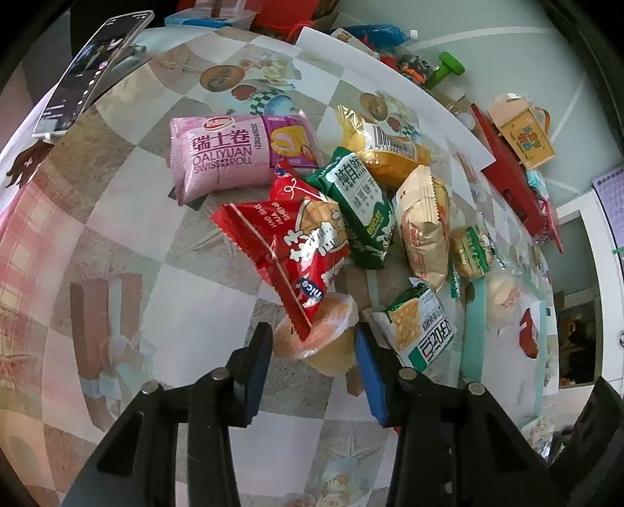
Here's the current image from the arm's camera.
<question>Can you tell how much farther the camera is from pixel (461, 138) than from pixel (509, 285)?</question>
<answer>Approximately 13.4 centimetres.</answer>
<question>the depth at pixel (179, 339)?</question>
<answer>I'd say 11.7 centimetres.</answer>
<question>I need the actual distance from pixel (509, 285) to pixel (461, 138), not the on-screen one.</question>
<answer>28.9 centimetres</answer>
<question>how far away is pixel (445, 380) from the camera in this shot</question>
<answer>I'd estimate 18.3 centimetres.</answer>
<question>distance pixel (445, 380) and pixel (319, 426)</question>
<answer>The distance is about 13.1 centimetres.</answer>
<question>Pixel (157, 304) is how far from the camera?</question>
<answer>The depth is 11.6 centimetres.</answer>
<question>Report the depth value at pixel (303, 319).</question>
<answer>About 11.0 centimetres.</answer>
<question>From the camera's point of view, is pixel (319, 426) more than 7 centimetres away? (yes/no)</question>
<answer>Yes.</answer>
